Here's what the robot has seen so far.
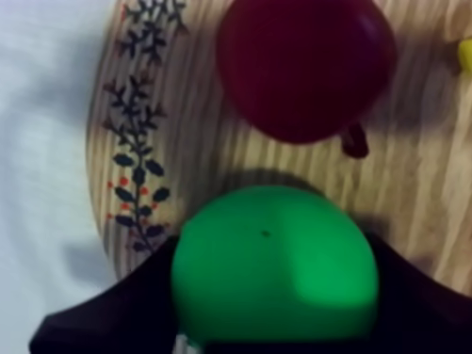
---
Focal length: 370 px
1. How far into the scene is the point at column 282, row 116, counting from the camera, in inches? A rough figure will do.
4 inches.
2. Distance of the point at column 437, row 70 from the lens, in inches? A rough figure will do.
5 inches.
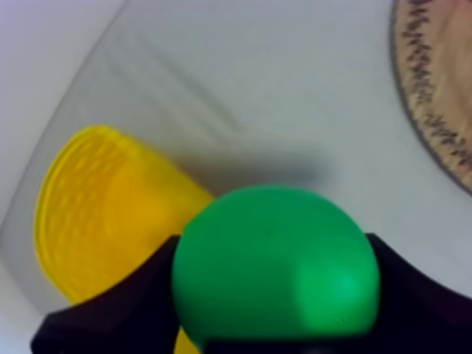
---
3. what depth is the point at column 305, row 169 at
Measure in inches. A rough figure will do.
14 inches.
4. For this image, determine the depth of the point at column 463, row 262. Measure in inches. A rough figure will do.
13 inches.
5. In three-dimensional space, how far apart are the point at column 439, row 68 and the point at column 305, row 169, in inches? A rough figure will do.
7 inches.
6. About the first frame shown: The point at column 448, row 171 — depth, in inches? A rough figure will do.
5 inches.
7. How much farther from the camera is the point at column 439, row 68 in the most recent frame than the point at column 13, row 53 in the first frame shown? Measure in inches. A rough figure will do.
6 inches.
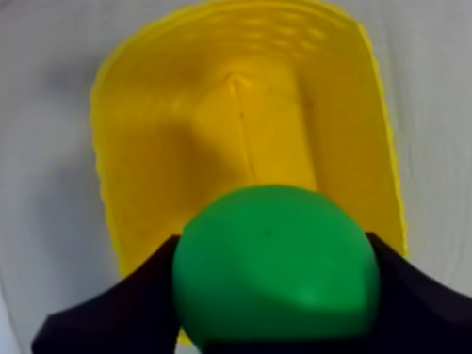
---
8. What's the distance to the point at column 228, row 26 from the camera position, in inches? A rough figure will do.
10 inches.
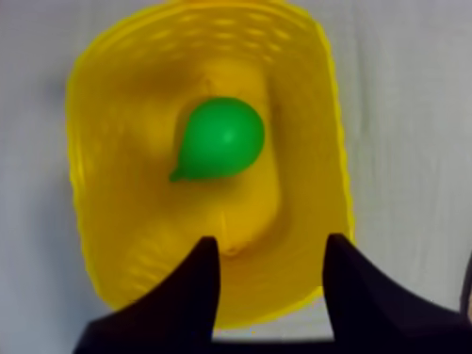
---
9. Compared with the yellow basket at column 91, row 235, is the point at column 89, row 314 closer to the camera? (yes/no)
No.
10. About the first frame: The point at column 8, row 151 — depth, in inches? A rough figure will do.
6 inches.
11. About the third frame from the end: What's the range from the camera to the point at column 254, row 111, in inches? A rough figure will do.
15 inches.
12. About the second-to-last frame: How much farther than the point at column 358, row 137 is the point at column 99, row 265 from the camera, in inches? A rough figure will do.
4 inches.
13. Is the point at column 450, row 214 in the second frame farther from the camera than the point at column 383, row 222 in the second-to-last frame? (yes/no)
Yes.
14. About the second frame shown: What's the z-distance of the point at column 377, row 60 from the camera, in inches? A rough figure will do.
13 inches.
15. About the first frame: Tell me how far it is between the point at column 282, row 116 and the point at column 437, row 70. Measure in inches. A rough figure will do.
3 inches.
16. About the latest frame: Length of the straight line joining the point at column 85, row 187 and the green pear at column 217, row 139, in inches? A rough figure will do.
4 inches.
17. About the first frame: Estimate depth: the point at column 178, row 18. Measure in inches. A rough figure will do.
5 inches.
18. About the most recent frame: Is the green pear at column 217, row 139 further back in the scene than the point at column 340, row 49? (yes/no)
No.
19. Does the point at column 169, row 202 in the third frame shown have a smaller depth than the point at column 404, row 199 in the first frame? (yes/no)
No.
